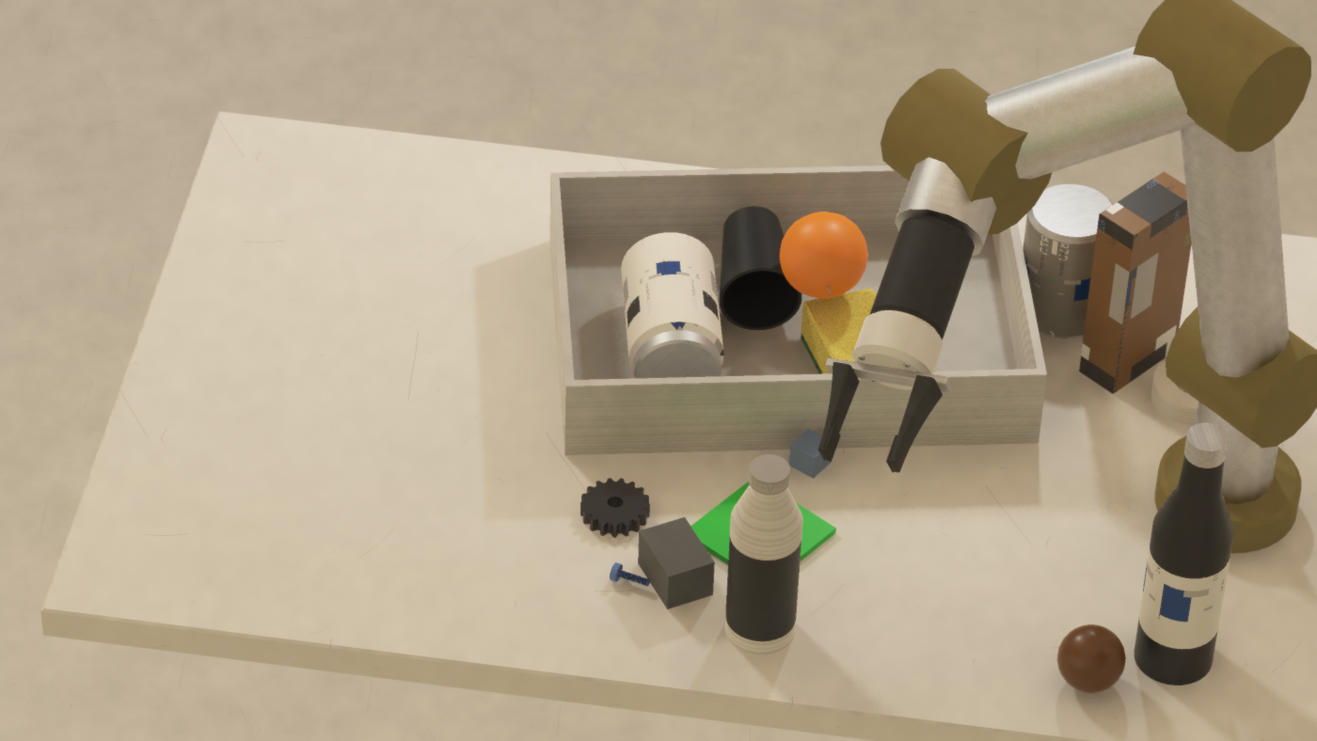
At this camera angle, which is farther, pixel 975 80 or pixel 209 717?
pixel 975 80

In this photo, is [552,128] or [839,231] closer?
[839,231]

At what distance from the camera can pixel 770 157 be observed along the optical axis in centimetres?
484.1

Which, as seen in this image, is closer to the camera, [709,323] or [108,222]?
[709,323]

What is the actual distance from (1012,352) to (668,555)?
0.396 meters

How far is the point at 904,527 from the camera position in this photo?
3341mm

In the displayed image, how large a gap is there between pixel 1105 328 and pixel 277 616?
708mm

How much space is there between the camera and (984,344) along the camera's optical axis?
3.495 m

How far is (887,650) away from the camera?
3242 mm

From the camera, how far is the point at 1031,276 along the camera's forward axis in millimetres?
3479

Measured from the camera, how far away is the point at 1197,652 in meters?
3.202

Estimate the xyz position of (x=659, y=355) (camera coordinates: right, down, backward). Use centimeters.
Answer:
(0.1, -1.2, -338.9)

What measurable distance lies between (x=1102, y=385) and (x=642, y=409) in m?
0.387

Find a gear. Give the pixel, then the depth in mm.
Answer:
(614, 507), 3348 mm

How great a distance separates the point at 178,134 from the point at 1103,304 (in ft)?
5.597

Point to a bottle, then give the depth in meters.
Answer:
(1187, 567), 3.138 meters

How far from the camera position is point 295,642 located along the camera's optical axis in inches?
127.31

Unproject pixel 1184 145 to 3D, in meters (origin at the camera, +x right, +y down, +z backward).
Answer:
(0.376, -0.161, -3.046)

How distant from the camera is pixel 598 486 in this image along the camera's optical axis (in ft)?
10.983
